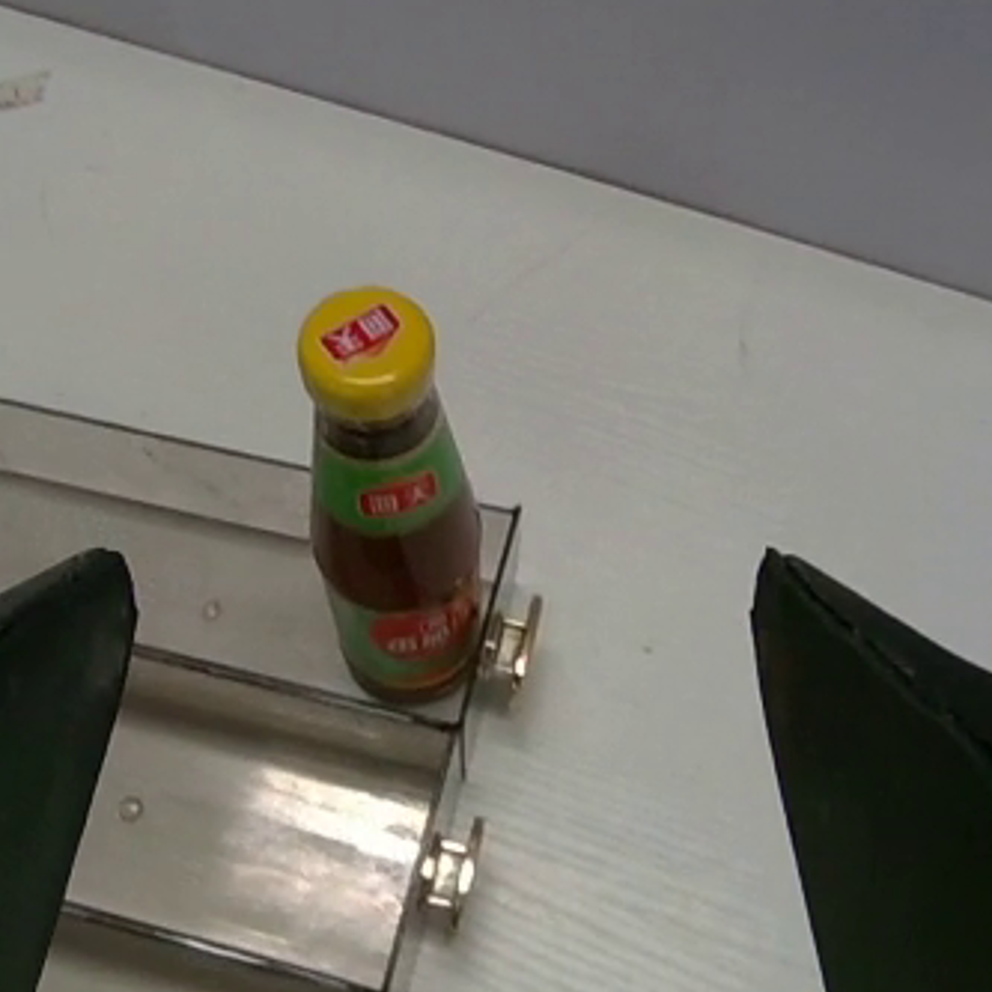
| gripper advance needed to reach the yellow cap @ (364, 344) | 4.5 inches. |
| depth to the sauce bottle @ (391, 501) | 12.2 inches. |
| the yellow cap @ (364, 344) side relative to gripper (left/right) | Left. |
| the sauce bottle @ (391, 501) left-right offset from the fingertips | 0.8 inches to the left. |
